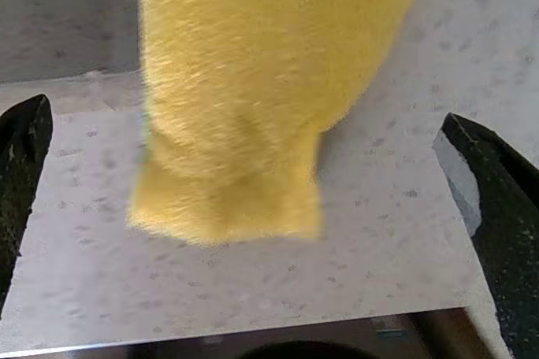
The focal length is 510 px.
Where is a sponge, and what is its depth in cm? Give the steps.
Position in the image: (263, 56)
Endpoints: (141, 46), (385, 56)
Size in pixels = √((385 - 141)² + (56 - 46)²) = 244 px
Physical size ≈ 5.7 cm
Distance = focal length × physical size / size in pixels = 510 × 5.7 / 244 = 11.9 cm
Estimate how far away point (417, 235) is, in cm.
16.6
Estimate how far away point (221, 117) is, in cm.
11.7
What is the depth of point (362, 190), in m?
0.156
